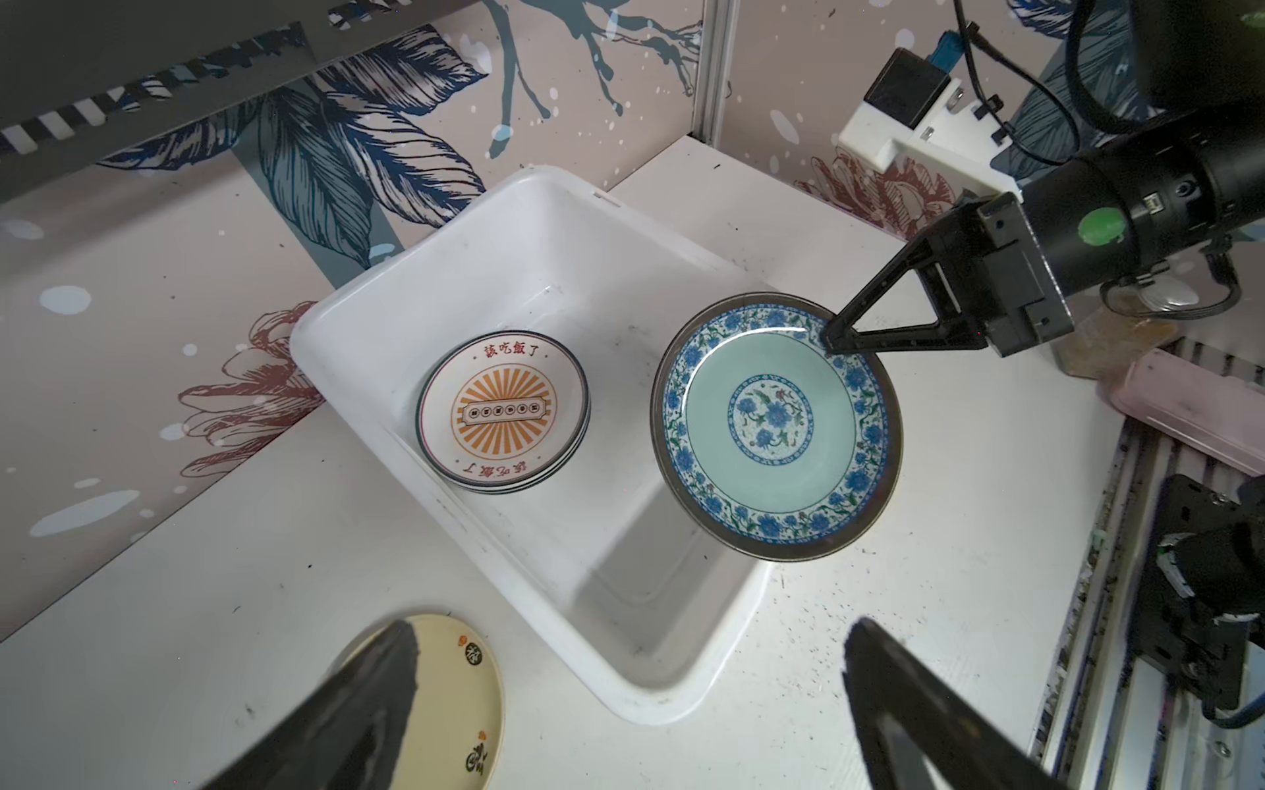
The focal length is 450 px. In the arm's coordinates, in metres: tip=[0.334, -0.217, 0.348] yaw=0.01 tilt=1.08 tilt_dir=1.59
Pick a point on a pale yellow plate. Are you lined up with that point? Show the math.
Pale yellow plate: at (450, 750)
Where the gripper would land if it went straight down: (633, 691)
Error right in the image ≈ -0.146 m
Error up in the image ≈ -0.029 m
Image right, in the arm's axes = (cos(yaw), sin(yaw)) = (cos(0.01), sin(0.01)) = (1.000, 0.010)
Image up, in the arm's axes = (-sin(yaw), cos(yaw)) = (-0.010, 1.000)
Move = error right · image right + error up · image up = -0.146 · (1.000, 0.010) + (-0.029) · (-0.010, 1.000) = (-0.146, -0.030) m
Goal = tip + move = (0.334, -0.217) + (-0.146, -0.030) = (0.188, -0.247) m
Distance to move = √((-0.146)² + (-0.030)²) = 0.149 m
Lined up (within 0.02 m)? 0.149 ≥ 0.02, so no
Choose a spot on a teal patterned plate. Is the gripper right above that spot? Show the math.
Teal patterned plate: at (775, 421)
Where the gripper would land if it went straight down: (633, 691)
Error right in the image ≈ 0.091 m
Error up in the image ≈ 0.131 m
Image right, in the arm's axes = (cos(yaw), sin(yaw)) = (cos(0.01), sin(0.01)) = (1.000, 0.010)
Image up, in the arm's axes = (-sin(yaw), cos(yaw)) = (-0.010, 1.000)
Move = error right · image right + error up · image up = 0.091 · (1.000, 0.010) + 0.131 · (-0.010, 1.000) = (0.090, 0.132) m
Goal = tip + move = (0.334, -0.217) + (0.090, 0.132) = (0.424, -0.085) m
Distance to move = √(0.090² + 0.132²) = 0.160 m
Lined up (within 0.02 m)? 0.160 ≥ 0.02, so no
